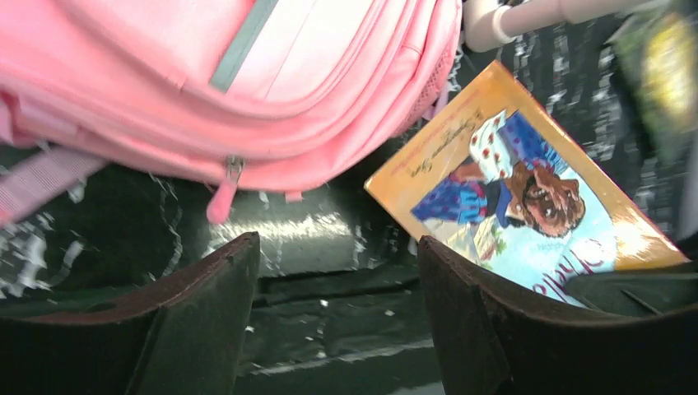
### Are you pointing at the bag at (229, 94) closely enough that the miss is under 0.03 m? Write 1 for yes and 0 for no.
0

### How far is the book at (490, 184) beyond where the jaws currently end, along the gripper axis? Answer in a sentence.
Only counting the approach direction, the book at (490, 184) is forward of the fingertip plane by 9 cm.

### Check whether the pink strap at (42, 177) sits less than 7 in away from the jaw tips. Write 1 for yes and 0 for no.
0

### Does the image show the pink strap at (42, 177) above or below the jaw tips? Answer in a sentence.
In the image, the pink strap at (42, 177) is above the jaw tips.

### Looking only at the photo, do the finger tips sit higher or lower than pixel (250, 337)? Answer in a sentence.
In the photo, the finger tips appear higher than pixel (250, 337).

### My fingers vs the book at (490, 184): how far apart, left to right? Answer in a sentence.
Centering the tool tip on the book at (490, 184) calls for a sideways translation of 11 cm right.

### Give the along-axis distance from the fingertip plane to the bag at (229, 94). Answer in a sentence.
The forward offset of the bag at (229, 94) from the gripper's fingertips along the gripper's axis is 7 cm.

